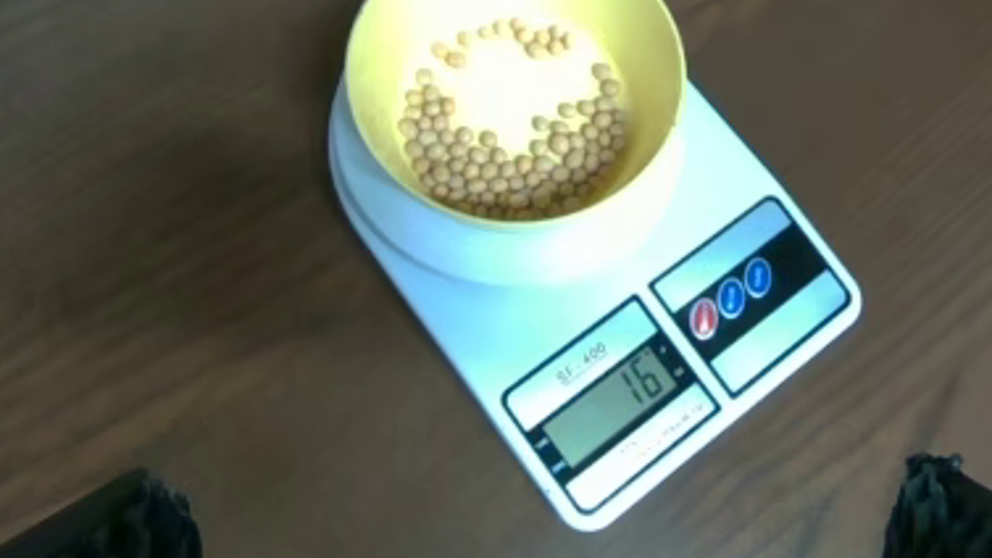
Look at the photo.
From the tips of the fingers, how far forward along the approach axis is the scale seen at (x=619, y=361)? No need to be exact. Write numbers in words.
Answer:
eight inches
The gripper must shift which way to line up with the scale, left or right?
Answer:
right
